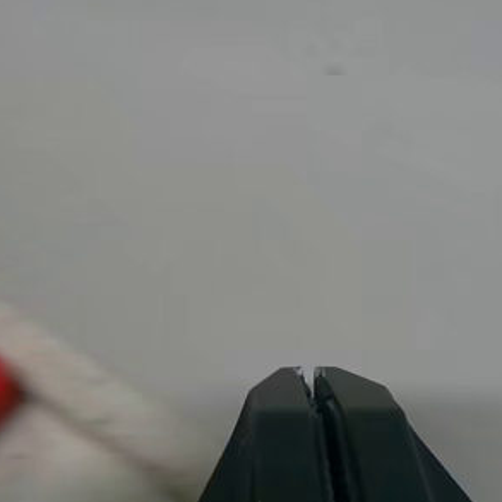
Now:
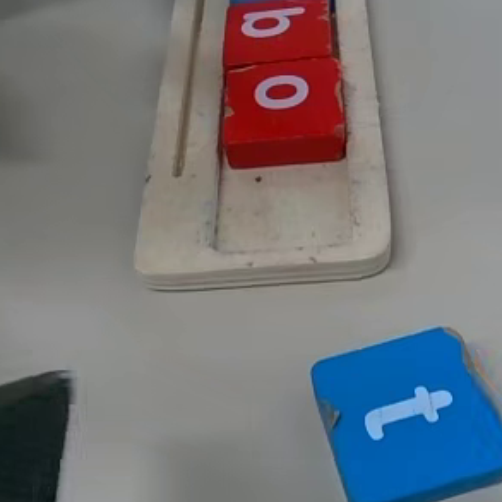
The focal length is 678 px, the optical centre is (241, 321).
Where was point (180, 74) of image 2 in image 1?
out of view
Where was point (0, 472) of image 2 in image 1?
on the gripper
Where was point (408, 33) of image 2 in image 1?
[17, 202]
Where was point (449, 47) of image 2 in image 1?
[76, 247]
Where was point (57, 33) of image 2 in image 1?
out of view
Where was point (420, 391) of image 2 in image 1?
out of view
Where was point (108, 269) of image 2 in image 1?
out of view
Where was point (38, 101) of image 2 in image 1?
out of view
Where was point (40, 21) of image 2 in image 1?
out of view
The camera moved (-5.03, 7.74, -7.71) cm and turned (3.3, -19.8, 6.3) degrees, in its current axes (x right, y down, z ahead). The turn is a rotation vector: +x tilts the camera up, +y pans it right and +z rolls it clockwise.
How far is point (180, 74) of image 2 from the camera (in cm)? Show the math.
In image 1: out of view, so can't triangulate
Depth by eye ≈ 20.5 cm
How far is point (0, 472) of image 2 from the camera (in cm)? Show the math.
In image 1: it moves with the camera, so can't triangulate
Depth by eye ≈ 7.3 cm
